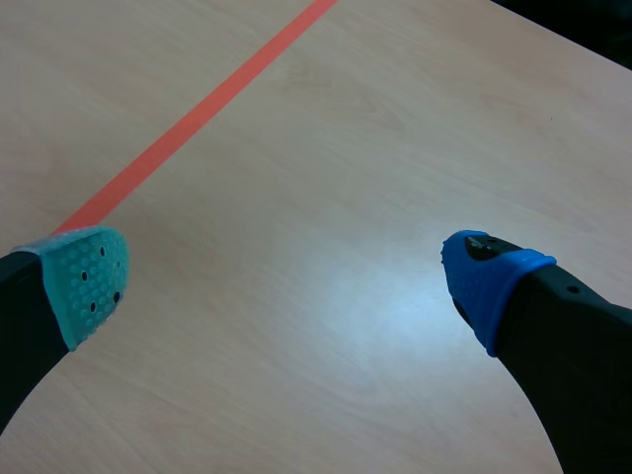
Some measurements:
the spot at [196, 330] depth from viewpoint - 10.8 in.
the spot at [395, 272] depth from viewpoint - 12.5 in.
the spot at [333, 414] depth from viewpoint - 10.4 in.
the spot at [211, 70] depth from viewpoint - 15.1 in.
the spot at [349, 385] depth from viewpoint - 10.8 in.
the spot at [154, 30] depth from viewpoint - 15.6 in.
